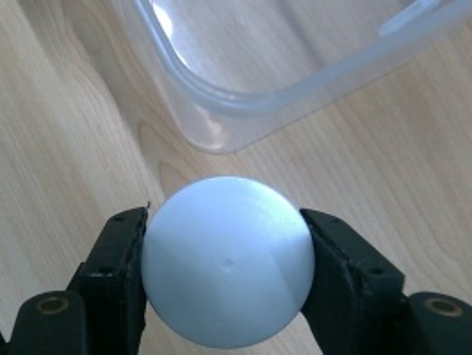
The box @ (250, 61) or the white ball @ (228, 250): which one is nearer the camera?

The nearer one is the white ball.

